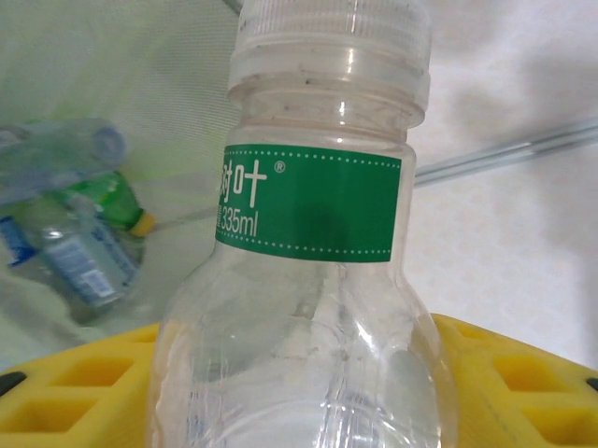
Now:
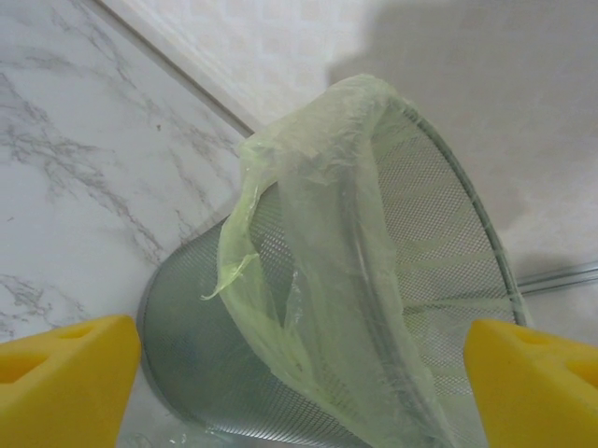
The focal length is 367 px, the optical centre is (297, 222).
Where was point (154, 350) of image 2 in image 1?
out of view
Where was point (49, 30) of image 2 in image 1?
out of view
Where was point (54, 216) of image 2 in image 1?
out of view
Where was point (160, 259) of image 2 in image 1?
out of view
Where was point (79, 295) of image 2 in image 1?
out of view
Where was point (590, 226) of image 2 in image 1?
[470, 114]
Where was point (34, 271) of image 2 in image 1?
out of view
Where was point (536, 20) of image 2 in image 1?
out of view
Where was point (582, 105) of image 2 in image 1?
out of view
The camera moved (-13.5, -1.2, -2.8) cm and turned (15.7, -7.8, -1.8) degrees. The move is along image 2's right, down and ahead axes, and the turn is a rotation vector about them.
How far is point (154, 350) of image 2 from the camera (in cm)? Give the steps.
In image 1: out of view, so can't triangulate
Depth ≈ 32.4 cm
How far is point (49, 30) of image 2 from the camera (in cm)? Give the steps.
In image 1: out of view, so can't triangulate
Depth ≈ 39.6 cm
